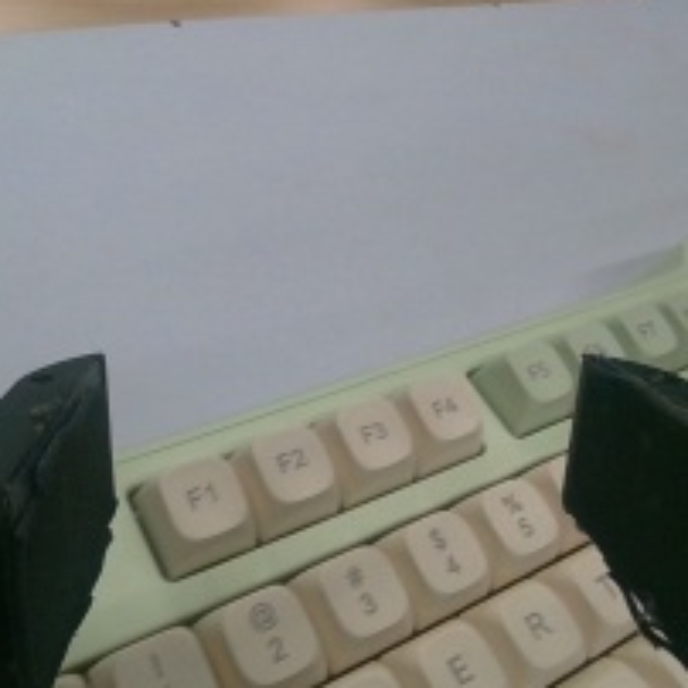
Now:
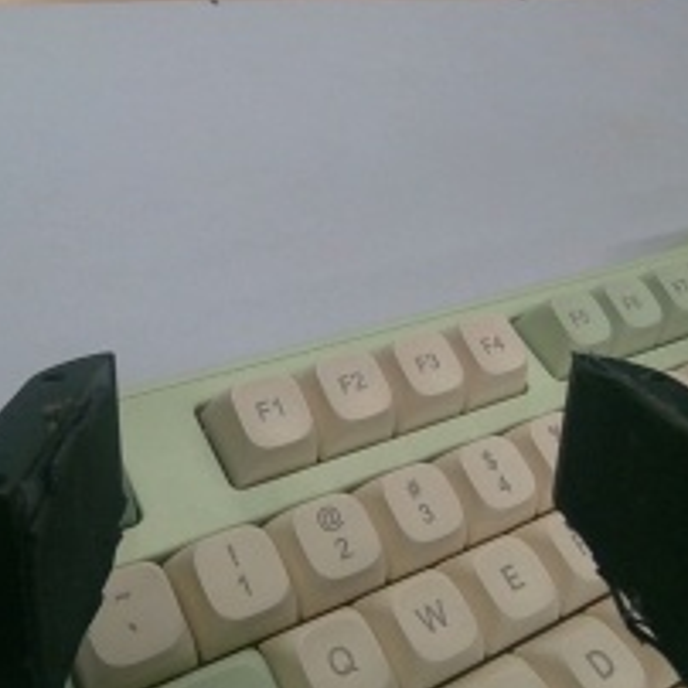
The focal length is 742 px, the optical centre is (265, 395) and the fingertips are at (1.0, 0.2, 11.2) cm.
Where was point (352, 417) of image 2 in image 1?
[291, 498]
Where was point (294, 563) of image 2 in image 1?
[224, 668]
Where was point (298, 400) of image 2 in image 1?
[231, 483]
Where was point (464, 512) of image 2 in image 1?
[409, 599]
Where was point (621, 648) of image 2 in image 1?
out of view
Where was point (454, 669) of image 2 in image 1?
out of view
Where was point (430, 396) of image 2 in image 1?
[377, 469]
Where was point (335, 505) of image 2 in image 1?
[269, 600]
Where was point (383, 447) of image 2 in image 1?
[328, 524]
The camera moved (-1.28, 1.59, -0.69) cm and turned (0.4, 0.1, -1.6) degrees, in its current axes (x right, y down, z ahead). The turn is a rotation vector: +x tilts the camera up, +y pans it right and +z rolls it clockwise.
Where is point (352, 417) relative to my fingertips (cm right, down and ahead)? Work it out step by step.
In image 1: (291, 498)
Lens distortion: small
Corrected for the turn = (291, 498) rotated by (-0.4, -0.1, 1.6) degrees = (287, 504)
Parallax in y = 504 - 417 = 87 px
Pixels from centre = 504 - 395 = 109 px
Depth = (focal length * move down - pixels from centre * move ahead) / parallax = (742 * 1.59 - 109 * (-0.69)) / 87 = (1179.78 - (-75.21)) / 87 = 1254.99 / 87 = 14.4 cm
Right of the camera = (x - centre x) * depth / focal length = (352 - 265) * 14.4 / 742 = 1.7 cm
Down from the camera = (y - centre y) * depth / focal length = (417 - 395) * 14.4 / 742 = 0.4 cm
Offset = (right, down, depth) - fingertips = (1.7, 0.4, 14.4) - (1.0, 0.2, 11.2) = (0.7, 0.2, 3.2) cm
Between the fingers? no
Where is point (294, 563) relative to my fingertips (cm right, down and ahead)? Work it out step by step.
In image 1: (224, 668)
Lens distortion: small
Corrected for the turn = (224, 668) rotated by (-0.4, -0.1, 1.6) degrees = (215, 673)
Parallax in y = 673 - 563 = 110 px
Pixels from centre = 673 - 395 = 278 px
Depth = (focal length * move down - pixels from centre * move ahead) / parallax = (742 * 1.59 - 278 * (-0.69)) / 110 = (1179.78 - (-191.82)) / 110 = 1371.6 / 110 = 12.5 cm
Right of the camera = (x - centre x) * depth / focal length = (294 - 265) * 12.5 / 742 = 0.5 cm
Down from the camera = (y - centre y) * depth / focal length = (563 - 395) * 12.5 / 742 = 2.8 cm
Offset = (right, down, depth) - fingertips = (0.5, 2.8, 12.5) - (1.0, 0.2, 11.2) = (-0.5, 2.6, 1.3) cm
Between the fingers? no
